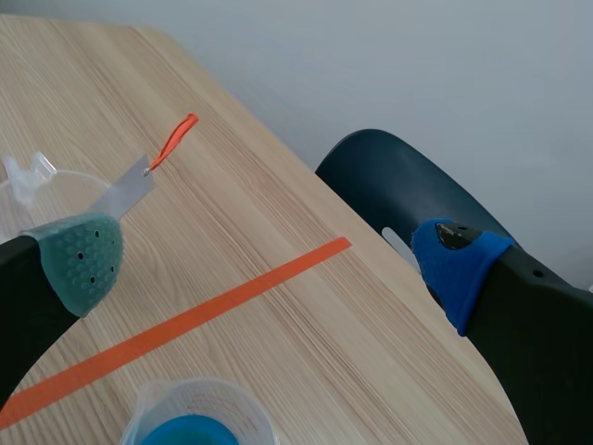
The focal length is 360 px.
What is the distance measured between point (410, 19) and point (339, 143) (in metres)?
0.402

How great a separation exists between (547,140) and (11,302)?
112.8cm

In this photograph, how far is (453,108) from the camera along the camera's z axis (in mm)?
934

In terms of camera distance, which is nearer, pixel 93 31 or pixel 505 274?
pixel 505 274

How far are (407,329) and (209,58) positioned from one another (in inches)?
36.23

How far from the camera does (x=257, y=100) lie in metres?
1.087

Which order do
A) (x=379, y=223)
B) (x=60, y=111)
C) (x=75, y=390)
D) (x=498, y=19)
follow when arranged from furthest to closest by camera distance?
1. (x=498, y=19)
2. (x=379, y=223)
3. (x=60, y=111)
4. (x=75, y=390)

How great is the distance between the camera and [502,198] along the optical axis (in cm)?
106.0

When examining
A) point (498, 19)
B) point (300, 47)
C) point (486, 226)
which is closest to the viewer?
point (486, 226)

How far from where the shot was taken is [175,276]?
1.265 ft

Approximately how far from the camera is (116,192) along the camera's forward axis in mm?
311

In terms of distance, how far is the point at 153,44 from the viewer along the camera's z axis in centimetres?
74.7

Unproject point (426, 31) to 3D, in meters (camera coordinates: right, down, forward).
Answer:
(0.293, -0.446, 0.844)

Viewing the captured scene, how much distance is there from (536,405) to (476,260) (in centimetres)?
3.2

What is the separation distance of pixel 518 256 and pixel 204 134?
22.32 inches

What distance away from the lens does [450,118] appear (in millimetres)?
950

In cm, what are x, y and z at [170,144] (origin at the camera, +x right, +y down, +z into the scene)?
(-10.7, -6.2, 29.3)

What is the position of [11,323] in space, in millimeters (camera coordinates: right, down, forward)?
(-62, 22, 76)

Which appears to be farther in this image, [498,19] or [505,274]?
[498,19]

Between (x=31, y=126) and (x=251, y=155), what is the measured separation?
0.979 ft

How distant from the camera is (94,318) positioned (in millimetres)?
324

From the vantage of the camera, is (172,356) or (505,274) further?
(172,356)

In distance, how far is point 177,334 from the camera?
0.341 m
